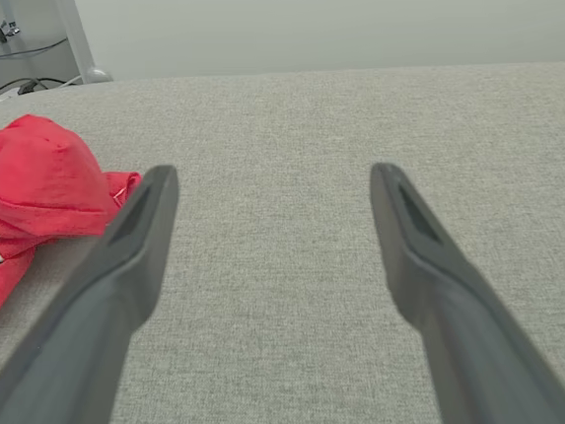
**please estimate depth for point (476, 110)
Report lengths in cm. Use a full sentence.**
Relative to the camera, point (476, 110) sits at a depth of 37.4 cm.

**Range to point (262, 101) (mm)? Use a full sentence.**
From the viewpoint of this photo, point (262, 101) is 406 mm away.

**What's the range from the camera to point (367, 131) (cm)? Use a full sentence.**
The distance between the lens and point (367, 131) is 35.9 cm.

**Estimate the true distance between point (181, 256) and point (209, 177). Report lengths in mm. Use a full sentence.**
Measured point to point, point (181, 256) and point (209, 177) are 69 mm apart.

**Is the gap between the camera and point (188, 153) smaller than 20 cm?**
no

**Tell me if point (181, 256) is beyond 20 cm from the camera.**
yes

